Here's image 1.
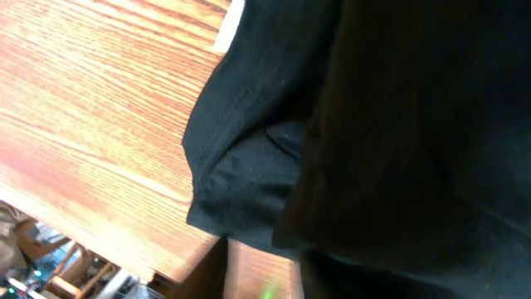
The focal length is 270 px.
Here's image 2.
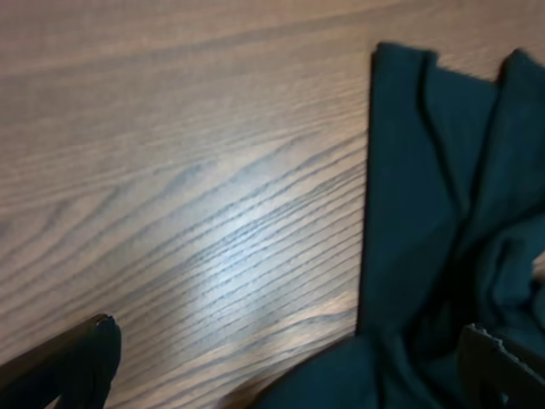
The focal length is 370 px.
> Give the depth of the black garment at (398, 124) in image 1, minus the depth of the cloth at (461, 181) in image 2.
-19.5cm
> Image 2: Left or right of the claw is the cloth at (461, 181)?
right
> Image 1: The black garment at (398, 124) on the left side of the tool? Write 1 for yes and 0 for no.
0
